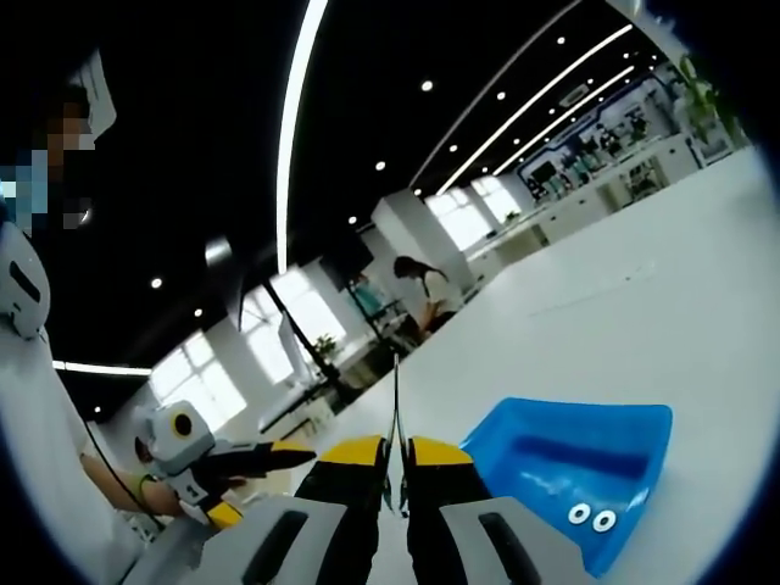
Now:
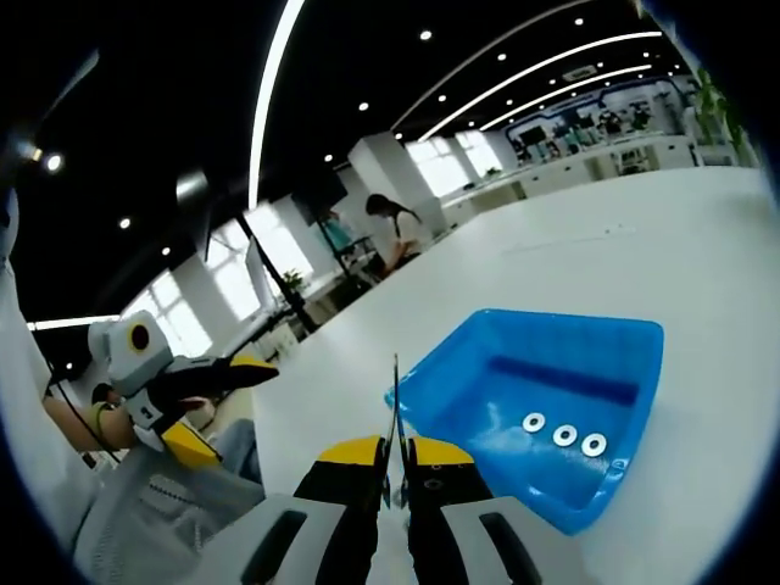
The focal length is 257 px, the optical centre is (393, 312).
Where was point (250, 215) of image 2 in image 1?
[280, 280]
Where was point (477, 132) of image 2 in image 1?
[491, 177]
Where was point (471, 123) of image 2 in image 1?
[484, 169]
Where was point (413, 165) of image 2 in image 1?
[435, 220]
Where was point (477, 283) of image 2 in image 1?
[506, 353]
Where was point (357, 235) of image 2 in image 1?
[387, 299]
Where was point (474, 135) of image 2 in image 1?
[489, 181]
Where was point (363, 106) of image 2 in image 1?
[380, 165]
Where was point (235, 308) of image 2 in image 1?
[270, 372]
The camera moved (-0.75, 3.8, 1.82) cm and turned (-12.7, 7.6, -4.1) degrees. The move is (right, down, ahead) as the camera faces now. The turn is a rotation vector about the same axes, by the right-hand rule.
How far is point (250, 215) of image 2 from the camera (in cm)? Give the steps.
Same point in image 1: (280, 280)
Lens distortion: too large to triangulate
Depth by eye ≈ 376.9 cm
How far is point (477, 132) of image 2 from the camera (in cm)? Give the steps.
Same point in image 1: (491, 177)
Lens distortion: too large to triangulate
Depth by eye ≈ 486.7 cm
